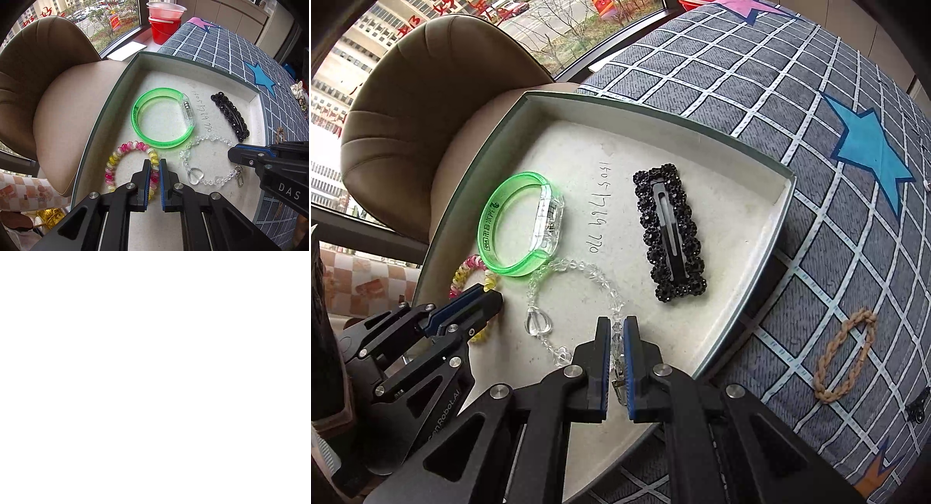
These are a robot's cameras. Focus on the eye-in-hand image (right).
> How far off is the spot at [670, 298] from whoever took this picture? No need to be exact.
Roughly 12 centimetres.
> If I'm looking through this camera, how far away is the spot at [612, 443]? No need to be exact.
Roughly 12 centimetres.
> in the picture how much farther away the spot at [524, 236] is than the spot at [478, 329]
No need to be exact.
Roughly 4 centimetres.
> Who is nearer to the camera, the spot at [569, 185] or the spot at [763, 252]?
The spot at [763, 252].
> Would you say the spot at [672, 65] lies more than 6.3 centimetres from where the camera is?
Yes.
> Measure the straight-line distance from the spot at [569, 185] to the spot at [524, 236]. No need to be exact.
Roughly 5 centimetres.
